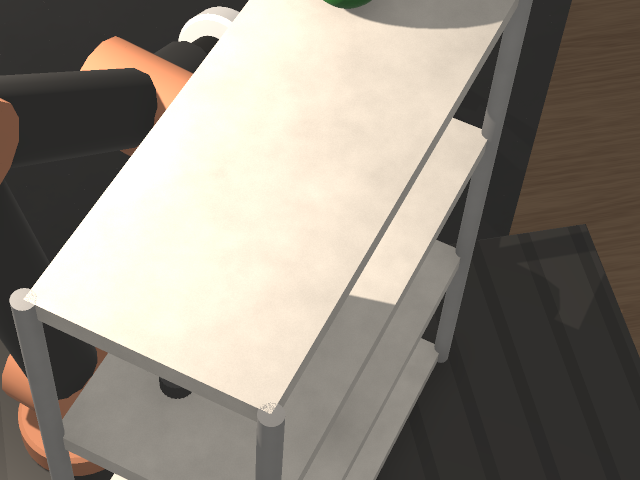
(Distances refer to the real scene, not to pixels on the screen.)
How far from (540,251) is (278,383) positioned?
0.78m

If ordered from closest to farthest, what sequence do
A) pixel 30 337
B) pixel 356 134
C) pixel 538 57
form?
1. pixel 30 337
2. pixel 356 134
3. pixel 538 57

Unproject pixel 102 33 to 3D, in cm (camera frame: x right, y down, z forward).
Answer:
(-22.4, -21.3, 144.5)

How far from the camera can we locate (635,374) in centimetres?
147.5

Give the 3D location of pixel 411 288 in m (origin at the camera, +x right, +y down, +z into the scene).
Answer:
(0.084, 0.045, 1.295)

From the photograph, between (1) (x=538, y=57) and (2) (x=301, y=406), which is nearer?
(2) (x=301, y=406)

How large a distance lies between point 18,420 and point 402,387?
38.4 centimetres

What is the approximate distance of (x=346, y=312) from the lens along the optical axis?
3.512ft

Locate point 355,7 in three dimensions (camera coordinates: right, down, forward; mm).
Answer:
(25, -166, 1002)

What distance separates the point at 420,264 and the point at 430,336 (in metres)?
0.39

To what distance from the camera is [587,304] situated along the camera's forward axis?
152.4cm

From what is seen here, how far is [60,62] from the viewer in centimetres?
146.6

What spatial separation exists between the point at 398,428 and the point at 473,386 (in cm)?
10.3

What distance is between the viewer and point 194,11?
4.752 feet

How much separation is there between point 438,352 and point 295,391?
0.45 meters

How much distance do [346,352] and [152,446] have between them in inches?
6.34

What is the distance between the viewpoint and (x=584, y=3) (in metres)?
2.65

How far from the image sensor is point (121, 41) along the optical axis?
1.19 m

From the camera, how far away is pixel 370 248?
0.90 meters

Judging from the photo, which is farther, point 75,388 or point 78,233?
point 75,388

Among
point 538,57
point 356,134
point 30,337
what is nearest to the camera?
point 30,337

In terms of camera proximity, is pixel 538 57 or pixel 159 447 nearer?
pixel 159 447

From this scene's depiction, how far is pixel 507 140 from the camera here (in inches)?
68.65
